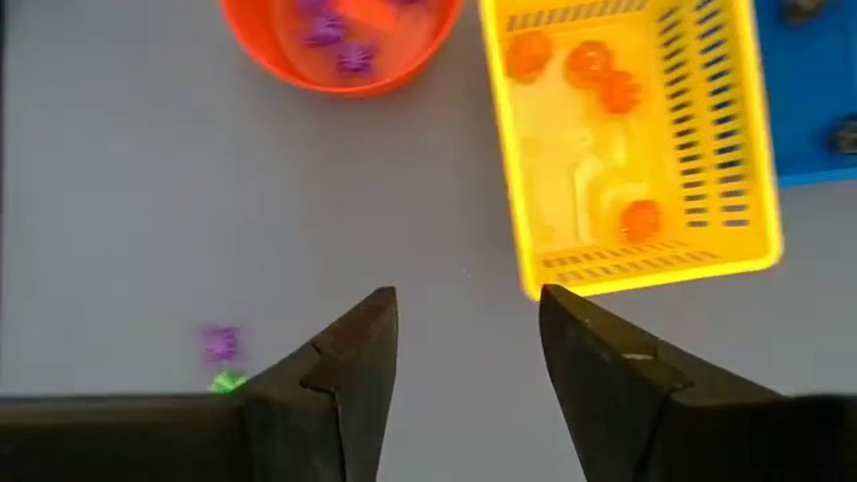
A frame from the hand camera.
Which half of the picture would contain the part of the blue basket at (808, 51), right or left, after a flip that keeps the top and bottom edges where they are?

Left.

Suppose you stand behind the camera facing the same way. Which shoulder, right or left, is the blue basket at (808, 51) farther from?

Left.

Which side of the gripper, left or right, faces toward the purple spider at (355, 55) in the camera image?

Left.

